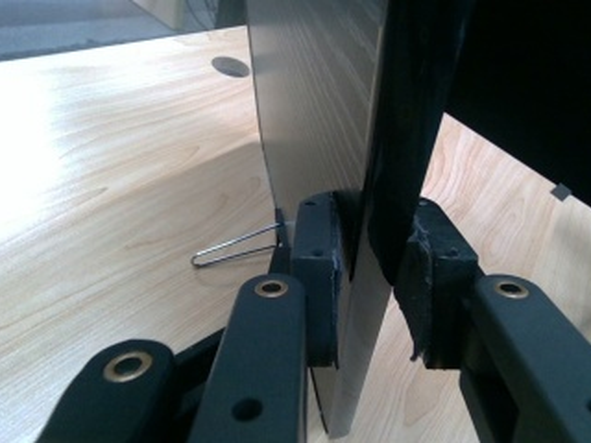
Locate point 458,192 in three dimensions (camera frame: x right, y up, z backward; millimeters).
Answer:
(197, 34, -469)

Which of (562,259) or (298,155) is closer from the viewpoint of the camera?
(298,155)

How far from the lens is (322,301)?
0.08 meters

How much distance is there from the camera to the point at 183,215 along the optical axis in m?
0.33

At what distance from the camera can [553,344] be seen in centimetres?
5.7

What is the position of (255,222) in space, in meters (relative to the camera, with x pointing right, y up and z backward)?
(-0.033, -0.001, -0.345)

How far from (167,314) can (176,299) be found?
0.01m

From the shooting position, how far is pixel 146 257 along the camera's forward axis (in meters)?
0.29

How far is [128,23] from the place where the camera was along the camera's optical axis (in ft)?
5.92

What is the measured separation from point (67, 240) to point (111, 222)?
0.03 meters

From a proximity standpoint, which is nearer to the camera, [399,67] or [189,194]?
[399,67]

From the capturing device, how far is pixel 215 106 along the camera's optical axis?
446 mm

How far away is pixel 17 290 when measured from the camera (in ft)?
0.83

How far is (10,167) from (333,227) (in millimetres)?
315

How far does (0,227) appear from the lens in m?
0.28

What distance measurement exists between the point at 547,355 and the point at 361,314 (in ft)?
0.19

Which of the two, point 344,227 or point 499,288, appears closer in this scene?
point 499,288
